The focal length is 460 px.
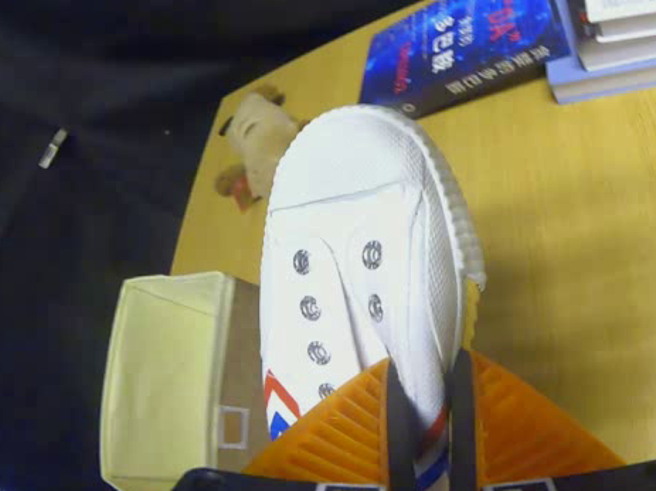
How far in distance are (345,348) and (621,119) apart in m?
0.361

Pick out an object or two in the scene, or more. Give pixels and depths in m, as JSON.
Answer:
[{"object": "wooden table", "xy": [649, 215], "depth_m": 0.305}, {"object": "dark blue book", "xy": [461, 36], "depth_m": 0.448}]

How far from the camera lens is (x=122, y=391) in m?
0.442

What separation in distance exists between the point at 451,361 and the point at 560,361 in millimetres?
237

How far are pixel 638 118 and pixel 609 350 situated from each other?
0.238m

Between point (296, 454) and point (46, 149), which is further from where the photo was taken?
point (46, 149)

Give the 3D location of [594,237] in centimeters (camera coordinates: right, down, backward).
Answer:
(21.4, -0.2, -33.5)

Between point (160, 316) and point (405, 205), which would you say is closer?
point (405, 205)

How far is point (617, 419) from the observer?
10.81 inches

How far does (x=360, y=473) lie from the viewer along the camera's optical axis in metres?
0.092

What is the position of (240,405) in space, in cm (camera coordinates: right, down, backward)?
(-7.1, 13.9, -33.1)

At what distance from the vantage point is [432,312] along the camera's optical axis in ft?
0.451

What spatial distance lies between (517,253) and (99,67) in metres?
0.967

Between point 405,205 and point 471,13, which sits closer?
point 405,205

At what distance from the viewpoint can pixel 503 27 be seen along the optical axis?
1.311ft

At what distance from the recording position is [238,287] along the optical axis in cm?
35.3

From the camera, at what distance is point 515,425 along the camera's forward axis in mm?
100

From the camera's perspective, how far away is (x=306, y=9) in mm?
712
